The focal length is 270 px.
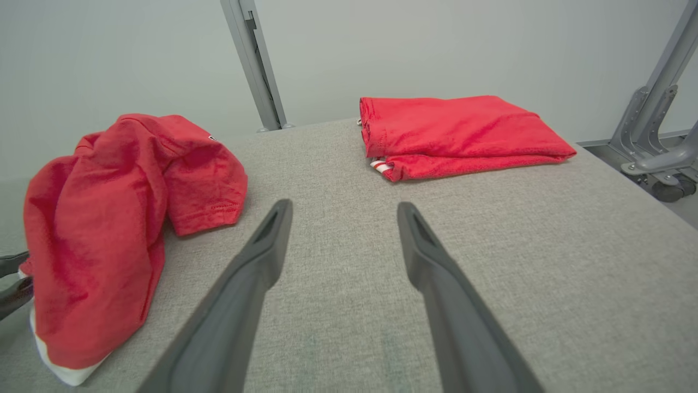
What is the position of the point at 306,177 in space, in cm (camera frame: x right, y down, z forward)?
(-4.4, -1.7, 28.8)

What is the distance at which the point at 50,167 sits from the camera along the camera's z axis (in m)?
0.171

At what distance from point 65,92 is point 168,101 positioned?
0.239 meters

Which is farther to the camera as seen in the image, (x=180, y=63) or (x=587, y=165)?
(x=180, y=63)

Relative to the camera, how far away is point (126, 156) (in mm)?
192

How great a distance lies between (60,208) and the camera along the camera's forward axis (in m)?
0.167

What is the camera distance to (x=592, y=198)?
8.93 inches

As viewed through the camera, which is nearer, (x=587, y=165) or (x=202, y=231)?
(x=202, y=231)

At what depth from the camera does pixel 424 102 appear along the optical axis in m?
0.358

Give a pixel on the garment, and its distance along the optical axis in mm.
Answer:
[103, 218], 173 mm

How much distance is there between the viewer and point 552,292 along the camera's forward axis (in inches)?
6.65

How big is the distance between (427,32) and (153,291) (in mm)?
653

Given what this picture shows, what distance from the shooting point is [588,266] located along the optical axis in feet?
0.589

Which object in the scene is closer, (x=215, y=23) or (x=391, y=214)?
(x=391, y=214)

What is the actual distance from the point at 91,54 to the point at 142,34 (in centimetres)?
13.4

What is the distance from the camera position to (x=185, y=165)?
0.720ft

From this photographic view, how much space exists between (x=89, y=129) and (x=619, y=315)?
39.08 inches

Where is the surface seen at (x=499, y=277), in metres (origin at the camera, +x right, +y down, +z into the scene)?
(0.105, 0.058, 0.181)
